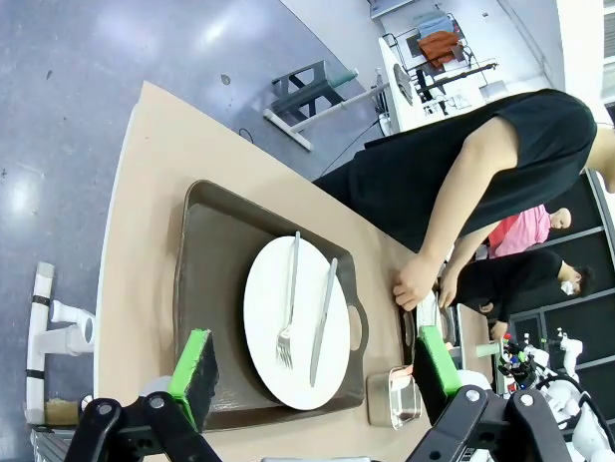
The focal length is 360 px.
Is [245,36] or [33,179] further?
[245,36]

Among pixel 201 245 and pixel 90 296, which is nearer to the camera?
pixel 201 245

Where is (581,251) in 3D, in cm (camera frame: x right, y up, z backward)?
(295.8, -21.3, -312.1)

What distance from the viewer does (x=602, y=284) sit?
2.923 metres

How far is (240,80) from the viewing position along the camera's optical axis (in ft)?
6.708

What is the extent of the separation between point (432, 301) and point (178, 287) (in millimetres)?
948

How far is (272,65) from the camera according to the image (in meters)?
2.413

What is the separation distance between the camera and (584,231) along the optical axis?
3120 millimetres

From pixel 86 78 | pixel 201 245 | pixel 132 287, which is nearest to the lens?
pixel 132 287

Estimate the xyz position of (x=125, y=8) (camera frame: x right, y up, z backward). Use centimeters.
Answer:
(-90.5, 110.5, -139.7)

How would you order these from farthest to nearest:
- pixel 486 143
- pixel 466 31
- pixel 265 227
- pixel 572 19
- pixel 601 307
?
pixel 466 31
pixel 601 307
pixel 572 19
pixel 486 143
pixel 265 227

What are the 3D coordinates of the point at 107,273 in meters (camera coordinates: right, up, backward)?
(-0.197, -0.041, -0.318)

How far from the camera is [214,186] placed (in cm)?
43.6

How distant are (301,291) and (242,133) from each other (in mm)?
1582

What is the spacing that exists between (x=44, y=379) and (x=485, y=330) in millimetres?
2769

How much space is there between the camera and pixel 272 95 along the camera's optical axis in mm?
2294

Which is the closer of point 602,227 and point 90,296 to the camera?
point 90,296

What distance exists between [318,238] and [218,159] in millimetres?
211

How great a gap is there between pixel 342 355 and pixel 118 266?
0.393 m

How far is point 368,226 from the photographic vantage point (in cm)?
86.0

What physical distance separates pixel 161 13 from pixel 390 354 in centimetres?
194.1

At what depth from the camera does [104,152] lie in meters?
1.214

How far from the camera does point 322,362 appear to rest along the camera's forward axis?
537mm
